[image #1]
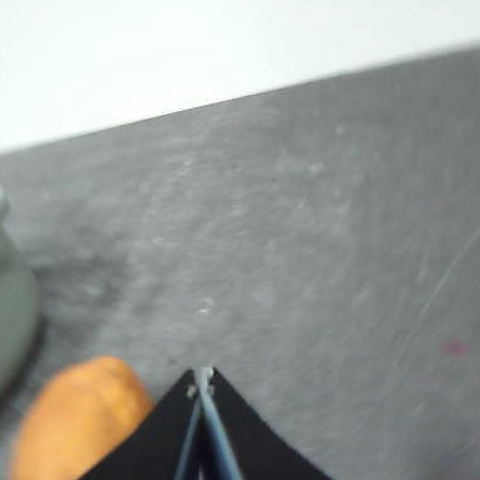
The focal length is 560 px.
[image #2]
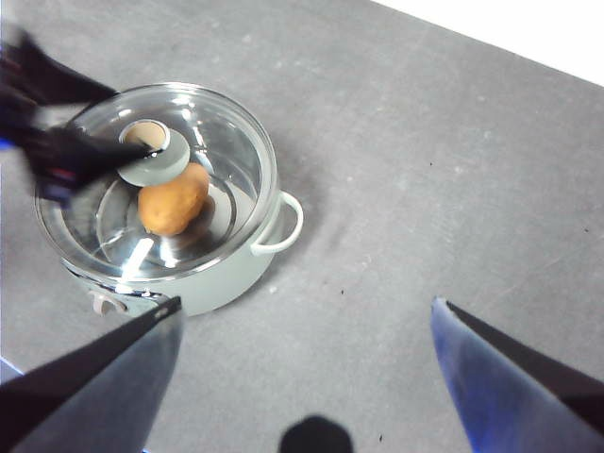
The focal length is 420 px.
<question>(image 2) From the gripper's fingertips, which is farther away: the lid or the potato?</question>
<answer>The lid.</answer>
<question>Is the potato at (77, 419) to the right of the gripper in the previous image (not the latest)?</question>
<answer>No.</answer>
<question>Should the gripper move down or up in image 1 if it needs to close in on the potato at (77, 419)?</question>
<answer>Down.</answer>
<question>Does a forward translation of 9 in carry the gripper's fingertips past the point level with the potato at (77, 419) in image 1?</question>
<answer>Yes.</answer>
